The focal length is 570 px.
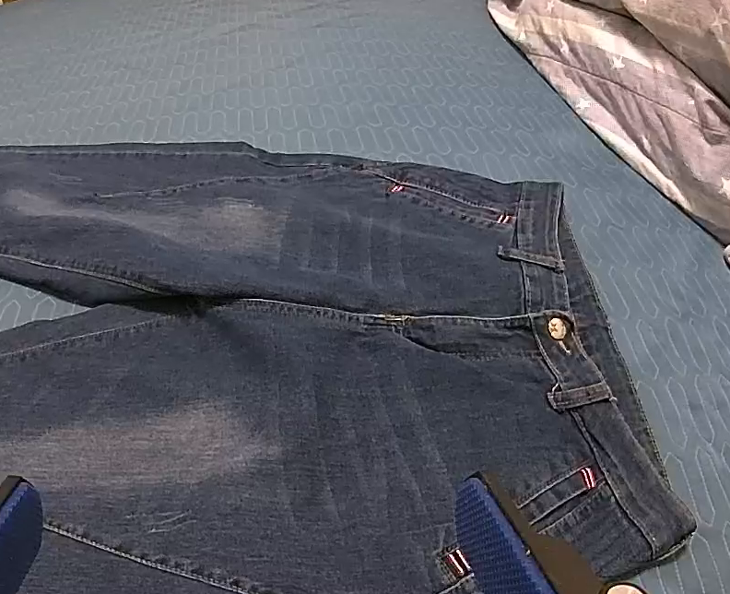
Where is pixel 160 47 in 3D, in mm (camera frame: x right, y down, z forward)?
(-342, -450, 898)

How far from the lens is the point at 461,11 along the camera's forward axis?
44.27 inches

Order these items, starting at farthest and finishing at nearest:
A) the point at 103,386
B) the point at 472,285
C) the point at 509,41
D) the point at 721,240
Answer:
the point at 509,41, the point at 721,240, the point at 472,285, the point at 103,386

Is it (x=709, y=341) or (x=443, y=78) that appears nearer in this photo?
(x=709, y=341)

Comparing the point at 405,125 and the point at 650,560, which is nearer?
the point at 650,560

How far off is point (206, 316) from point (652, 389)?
36.5 centimetres

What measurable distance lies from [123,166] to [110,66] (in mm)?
388

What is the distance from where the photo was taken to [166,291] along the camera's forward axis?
41.8 centimetres

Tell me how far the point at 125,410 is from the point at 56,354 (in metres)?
0.083

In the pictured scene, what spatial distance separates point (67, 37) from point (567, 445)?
1147 millimetres

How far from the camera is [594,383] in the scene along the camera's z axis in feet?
1.323

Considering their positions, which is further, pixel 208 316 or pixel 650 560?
pixel 208 316

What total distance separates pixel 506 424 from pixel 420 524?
0.304ft

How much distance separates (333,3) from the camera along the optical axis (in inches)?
43.67

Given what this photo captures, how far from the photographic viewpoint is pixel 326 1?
3.674 ft

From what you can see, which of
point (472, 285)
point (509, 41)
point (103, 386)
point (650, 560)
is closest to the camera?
point (650, 560)

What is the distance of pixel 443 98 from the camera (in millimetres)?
773

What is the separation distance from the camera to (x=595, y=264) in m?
0.535

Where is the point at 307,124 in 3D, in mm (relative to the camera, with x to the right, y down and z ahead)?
(-66, -215, 688)

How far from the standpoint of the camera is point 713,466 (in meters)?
0.381

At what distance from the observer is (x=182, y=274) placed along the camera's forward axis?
422 millimetres

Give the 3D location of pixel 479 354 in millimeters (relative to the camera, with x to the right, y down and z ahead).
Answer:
(85, 41, 412)

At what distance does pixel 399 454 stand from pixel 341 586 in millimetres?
95
